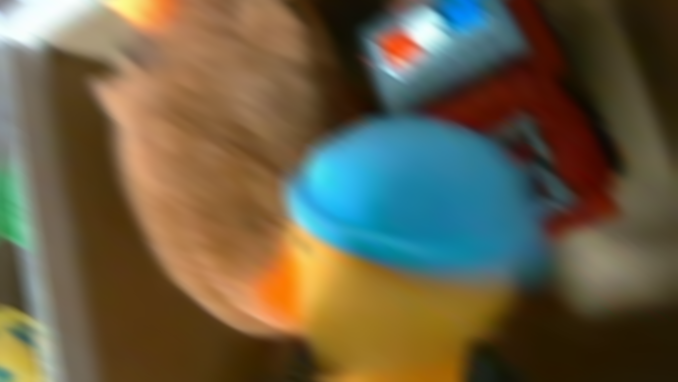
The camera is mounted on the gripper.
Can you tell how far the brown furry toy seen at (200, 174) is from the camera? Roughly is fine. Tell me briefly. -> 13 centimetres.
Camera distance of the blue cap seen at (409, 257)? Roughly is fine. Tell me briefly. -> Close to 9 centimetres.
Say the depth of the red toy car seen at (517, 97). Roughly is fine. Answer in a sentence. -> It's roughly 12 centimetres from the lens.
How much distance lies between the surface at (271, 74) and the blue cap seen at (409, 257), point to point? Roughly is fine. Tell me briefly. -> Roughly 6 centimetres in a straight line.
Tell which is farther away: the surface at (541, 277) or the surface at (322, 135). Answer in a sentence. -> The farther one is the surface at (541, 277).
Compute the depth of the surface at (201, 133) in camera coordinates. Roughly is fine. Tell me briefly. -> Roughly 13 centimetres.
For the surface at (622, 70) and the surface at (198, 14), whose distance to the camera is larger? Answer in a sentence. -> The more distant is the surface at (622, 70).
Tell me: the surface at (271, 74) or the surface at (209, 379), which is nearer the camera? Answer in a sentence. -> The nearer one is the surface at (271, 74).
